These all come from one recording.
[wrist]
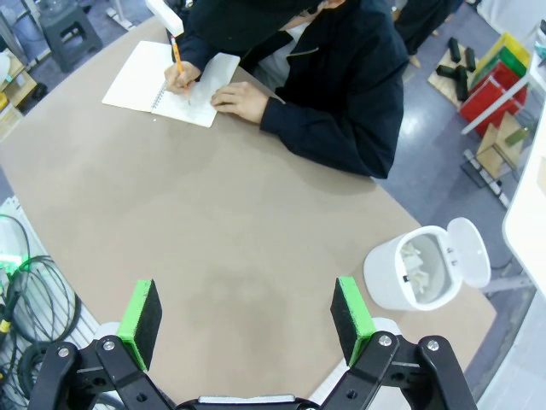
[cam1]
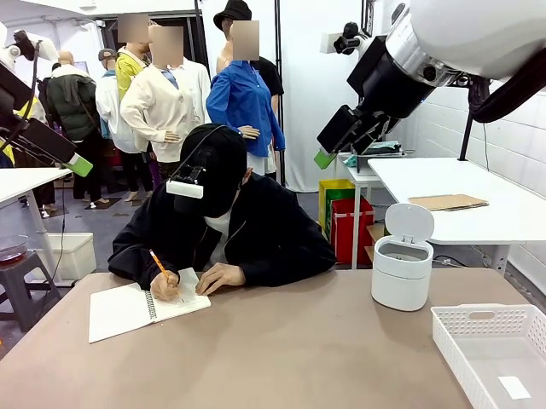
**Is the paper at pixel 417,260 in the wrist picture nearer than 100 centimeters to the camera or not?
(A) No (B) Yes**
B

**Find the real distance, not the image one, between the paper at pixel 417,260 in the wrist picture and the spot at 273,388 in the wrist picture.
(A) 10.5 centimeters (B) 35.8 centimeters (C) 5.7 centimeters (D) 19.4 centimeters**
B

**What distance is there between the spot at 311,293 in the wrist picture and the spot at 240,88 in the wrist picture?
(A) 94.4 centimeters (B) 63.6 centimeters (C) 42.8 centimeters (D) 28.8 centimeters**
C

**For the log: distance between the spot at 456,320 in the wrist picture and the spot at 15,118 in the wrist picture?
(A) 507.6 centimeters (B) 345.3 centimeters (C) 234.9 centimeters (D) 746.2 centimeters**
C

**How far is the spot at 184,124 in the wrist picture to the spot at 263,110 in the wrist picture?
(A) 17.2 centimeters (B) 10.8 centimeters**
A

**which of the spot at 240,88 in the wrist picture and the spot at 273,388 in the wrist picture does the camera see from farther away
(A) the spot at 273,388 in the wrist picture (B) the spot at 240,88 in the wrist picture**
B

